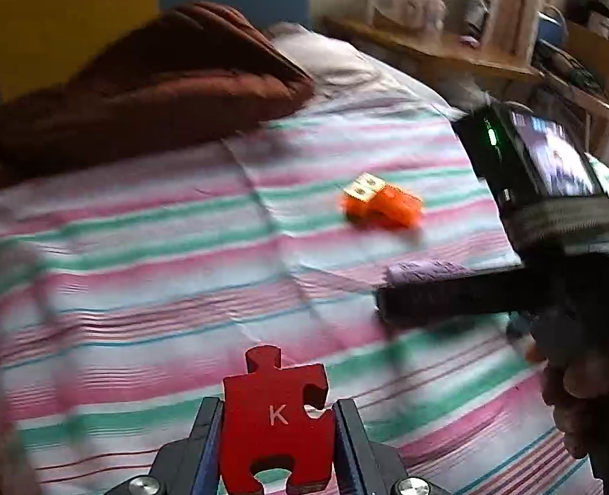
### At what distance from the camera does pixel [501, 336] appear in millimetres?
267 millimetres

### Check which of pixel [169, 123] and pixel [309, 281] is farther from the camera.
Pixel [169, 123]

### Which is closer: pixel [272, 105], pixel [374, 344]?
Pixel [374, 344]

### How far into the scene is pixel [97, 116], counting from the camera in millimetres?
368 millimetres

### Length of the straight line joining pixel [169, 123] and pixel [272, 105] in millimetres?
110 millimetres

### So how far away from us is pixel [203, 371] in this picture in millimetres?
221 millimetres

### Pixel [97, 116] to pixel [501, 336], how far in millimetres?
421 millimetres

